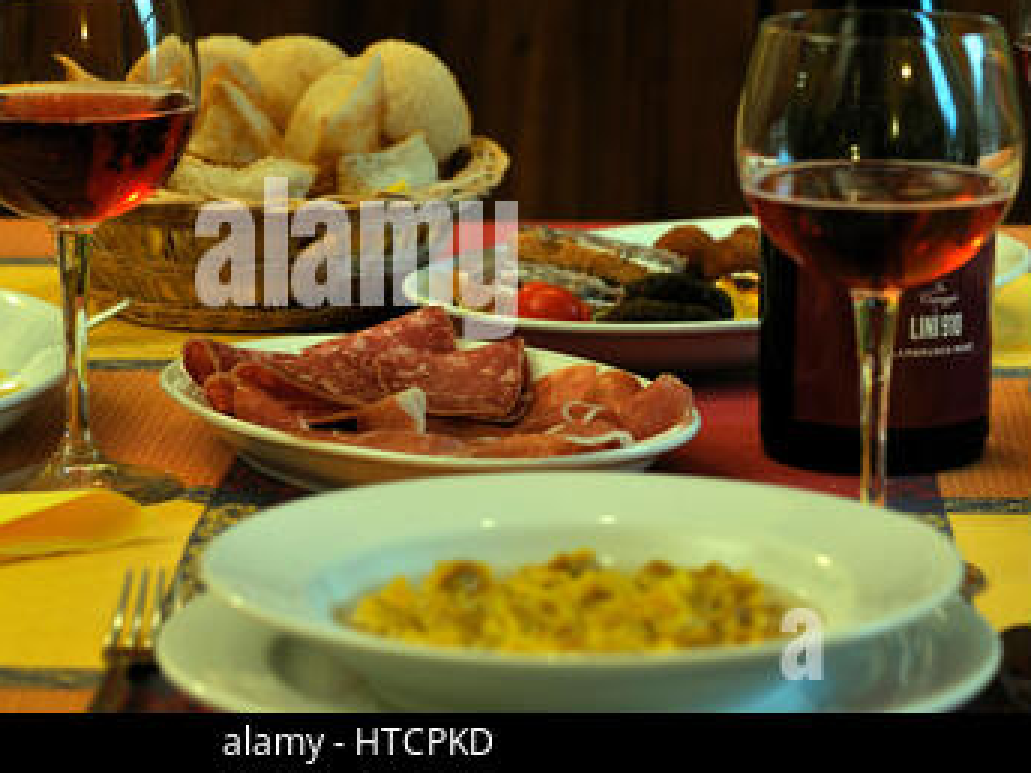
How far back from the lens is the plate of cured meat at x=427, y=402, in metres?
1.153m

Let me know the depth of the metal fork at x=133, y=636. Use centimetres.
92.9cm

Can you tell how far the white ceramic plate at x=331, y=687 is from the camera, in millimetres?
895mm

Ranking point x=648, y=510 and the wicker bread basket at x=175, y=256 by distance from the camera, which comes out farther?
the wicker bread basket at x=175, y=256

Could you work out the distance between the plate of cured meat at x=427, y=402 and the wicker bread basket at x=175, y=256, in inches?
10.7in

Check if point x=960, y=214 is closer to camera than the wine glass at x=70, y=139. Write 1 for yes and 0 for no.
1

